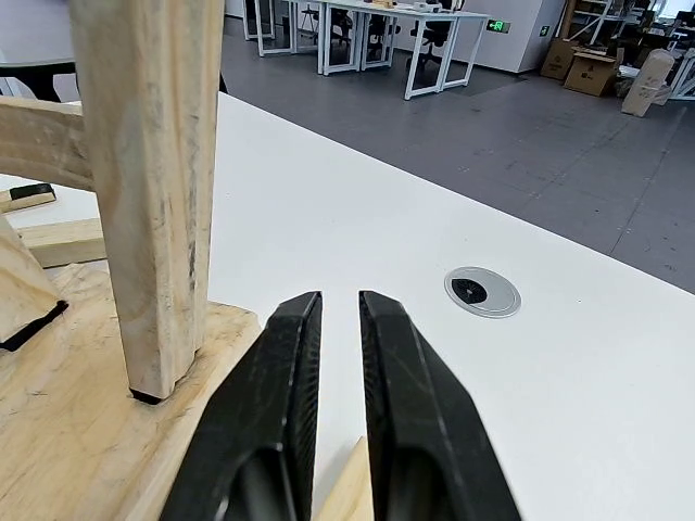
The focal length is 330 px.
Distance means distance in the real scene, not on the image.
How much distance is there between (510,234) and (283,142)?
1.076 feet

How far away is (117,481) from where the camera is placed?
0.13 meters

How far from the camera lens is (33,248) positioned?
25.5 cm

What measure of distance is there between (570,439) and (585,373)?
0.174 ft

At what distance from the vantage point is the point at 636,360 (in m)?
0.23

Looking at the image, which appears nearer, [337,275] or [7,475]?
[7,475]

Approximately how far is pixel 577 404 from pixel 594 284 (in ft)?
0.43

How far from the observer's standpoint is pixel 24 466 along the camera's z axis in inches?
5.15

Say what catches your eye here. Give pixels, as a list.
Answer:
- upright leg (147, 195)

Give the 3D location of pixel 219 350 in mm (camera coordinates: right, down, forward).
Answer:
(-63, 35, 168)

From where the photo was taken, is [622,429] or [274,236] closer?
[622,429]

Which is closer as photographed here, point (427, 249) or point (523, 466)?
point (523, 466)

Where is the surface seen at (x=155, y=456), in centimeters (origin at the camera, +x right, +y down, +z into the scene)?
(-7.6, 7.1, 13.4)

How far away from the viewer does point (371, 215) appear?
1.145 ft

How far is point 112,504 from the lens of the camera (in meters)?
0.12

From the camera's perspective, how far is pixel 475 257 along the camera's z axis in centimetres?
30.5

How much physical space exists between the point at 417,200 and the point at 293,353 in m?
0.34

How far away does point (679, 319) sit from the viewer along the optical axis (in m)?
0.26
